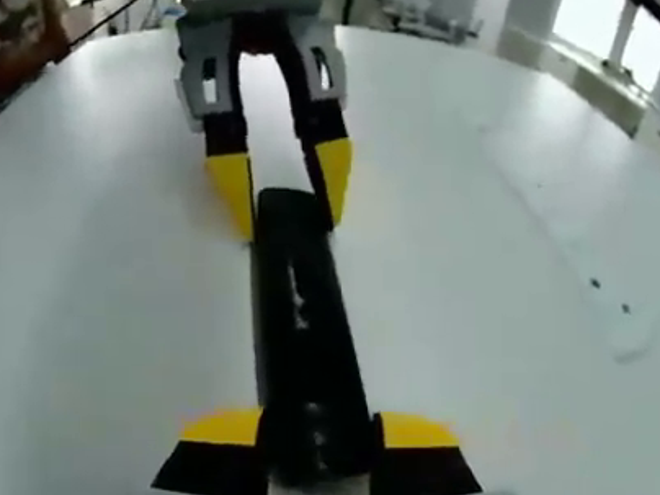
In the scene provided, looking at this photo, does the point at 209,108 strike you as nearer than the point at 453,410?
No

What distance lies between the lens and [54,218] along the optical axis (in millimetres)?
177

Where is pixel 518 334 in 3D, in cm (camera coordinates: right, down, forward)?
(10.4, 4.8, 16.7)

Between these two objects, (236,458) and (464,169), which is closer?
(236,458)

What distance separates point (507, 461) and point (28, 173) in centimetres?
37.9

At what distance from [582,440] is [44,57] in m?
1.18

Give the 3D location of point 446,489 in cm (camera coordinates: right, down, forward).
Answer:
(2.8, 5.7, 6.4)

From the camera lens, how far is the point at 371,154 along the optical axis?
26.5 cm

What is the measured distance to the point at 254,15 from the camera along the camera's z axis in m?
0.16

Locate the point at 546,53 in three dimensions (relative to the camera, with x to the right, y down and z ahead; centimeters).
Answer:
(194.6, -171.2, 227.2)

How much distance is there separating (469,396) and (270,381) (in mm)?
92

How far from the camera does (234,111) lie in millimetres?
163

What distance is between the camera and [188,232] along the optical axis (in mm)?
185

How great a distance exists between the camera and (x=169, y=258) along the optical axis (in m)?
0.17

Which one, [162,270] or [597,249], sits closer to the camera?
[162,270]

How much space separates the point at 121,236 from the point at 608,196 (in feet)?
1.52

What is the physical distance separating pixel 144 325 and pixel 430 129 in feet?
0.97

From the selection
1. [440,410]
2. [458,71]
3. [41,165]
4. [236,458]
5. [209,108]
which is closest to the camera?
[236,458]

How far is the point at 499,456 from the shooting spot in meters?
0.12

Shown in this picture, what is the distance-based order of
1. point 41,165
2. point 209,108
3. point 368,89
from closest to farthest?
1. point 209,108
2. point 41,165
3. point 368,89

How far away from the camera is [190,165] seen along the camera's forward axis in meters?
0.23

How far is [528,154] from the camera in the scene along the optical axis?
1.062 ft
